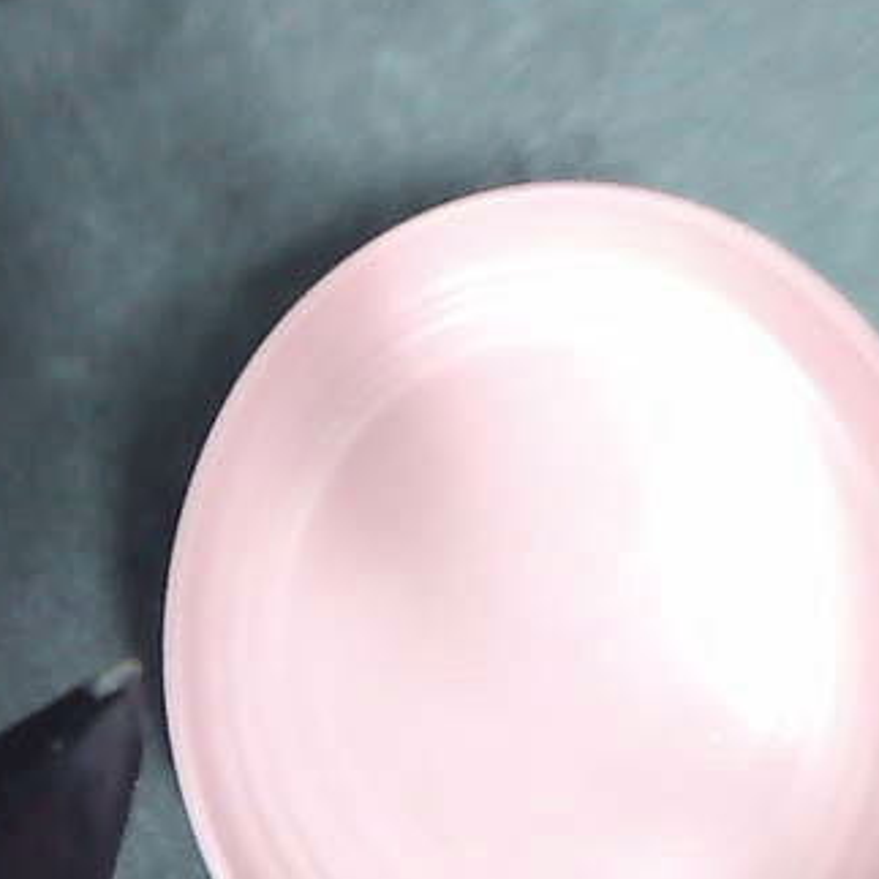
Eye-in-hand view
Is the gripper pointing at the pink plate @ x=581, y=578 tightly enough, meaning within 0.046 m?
no
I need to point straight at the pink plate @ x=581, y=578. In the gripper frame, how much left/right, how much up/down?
right by 0.006 m, then down by 0.072 m
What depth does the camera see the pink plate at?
about 0.296 m
